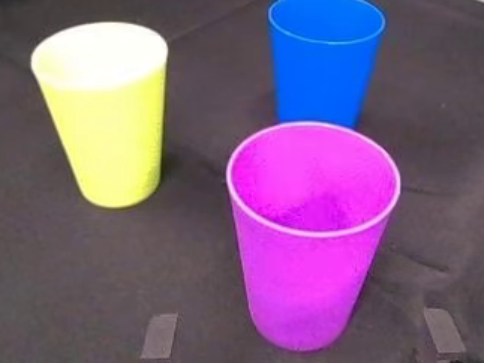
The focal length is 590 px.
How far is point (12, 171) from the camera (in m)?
0.34
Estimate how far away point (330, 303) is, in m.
0.22
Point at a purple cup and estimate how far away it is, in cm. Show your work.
Location: (313, 188)
Opposite edges: (255, 323), (335, 126)
Span in pixels = sqrt((335 - 255)**2 + (323 - 126)**2) = 213 px
True span ~ 9.0 cm
Distance = focal length * true span / span in pixels = 590 * 9.0 / 213 = 24.9 cm
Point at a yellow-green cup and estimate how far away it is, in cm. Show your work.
Location: (101, 71)
Opposite edges: (99, 23), (99, 204)
Span in pixels = 204 - 23 = 181 px
True span ~ 9.5 cm
Distance = focal length * true span / span in pixels = 590 * 9.5 / 181 = 31.0 cm
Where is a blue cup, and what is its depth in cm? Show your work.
Location: (343, 45)
Opposite edges: (273, 54), (373, 61)
Span in pixels = sqrt((373 - 273)**2 + (61 - 54)**2) = 100 px
True span ~ 5.4 cm
Distance = focal length * true span / span in pixels = 590 * 5.4 / 100 = 31.9 cm
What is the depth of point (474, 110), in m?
0.40
